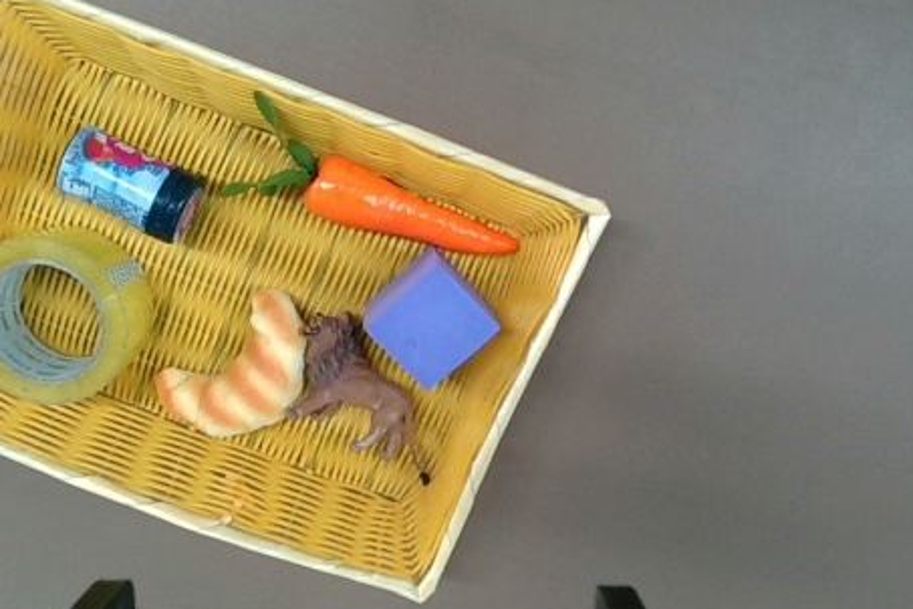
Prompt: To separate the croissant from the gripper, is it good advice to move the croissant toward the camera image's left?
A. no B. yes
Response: B

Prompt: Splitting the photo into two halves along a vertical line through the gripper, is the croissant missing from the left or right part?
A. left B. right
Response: B

